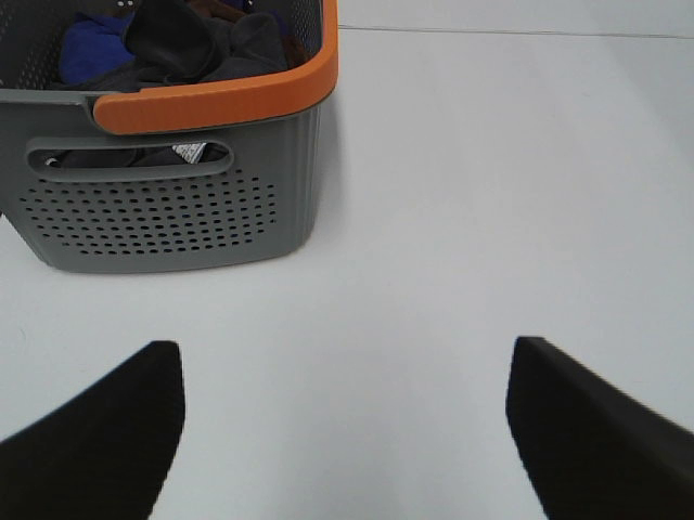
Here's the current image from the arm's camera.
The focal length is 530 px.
1. Please find the distance between the bin near (x=240, y=208) and the gripper's fingertips.
A: 0.183 m B: 0.287 m
B
